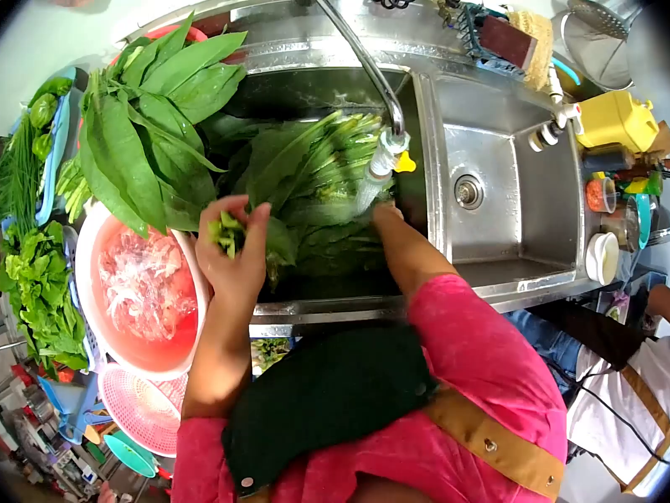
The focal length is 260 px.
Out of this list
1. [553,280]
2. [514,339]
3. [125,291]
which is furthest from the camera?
[553,280]

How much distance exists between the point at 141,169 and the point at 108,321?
1.094 ft

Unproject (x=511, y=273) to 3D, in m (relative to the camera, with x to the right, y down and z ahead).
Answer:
(0.617, 0.074, 0.744)

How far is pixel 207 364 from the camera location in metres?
0.26

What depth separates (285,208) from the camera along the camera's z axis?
2.094ft

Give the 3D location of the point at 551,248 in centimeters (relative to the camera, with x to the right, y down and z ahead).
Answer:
(76.1, -1.4, 66.8)

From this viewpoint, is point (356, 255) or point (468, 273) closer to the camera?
point (356, 255)

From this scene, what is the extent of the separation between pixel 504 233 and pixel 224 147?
2.899 ft

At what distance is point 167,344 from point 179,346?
0.03 metres

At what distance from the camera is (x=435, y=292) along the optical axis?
285 mm

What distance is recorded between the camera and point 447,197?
448 millimetres

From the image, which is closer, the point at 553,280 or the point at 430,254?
the point at 430,254

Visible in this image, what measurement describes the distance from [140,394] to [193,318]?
1.645 ft

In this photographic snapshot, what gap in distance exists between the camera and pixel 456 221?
28.82 inches

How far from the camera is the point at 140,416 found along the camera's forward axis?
0.50 metres

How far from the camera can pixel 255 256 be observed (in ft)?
0.78

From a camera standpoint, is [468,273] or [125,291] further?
[468,273]

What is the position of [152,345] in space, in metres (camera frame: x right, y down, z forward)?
(-0.332, 0.170, 0.358)

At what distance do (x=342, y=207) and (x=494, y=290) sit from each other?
1.398 ft

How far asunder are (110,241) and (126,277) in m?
0.08

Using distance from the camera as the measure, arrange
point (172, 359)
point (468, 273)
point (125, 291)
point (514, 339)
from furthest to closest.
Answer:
point (468, 273) → point (172, 359) → point (125, 291) → point (514, 339)

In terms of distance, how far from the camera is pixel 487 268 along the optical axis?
748 mm

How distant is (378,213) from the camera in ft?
1.87
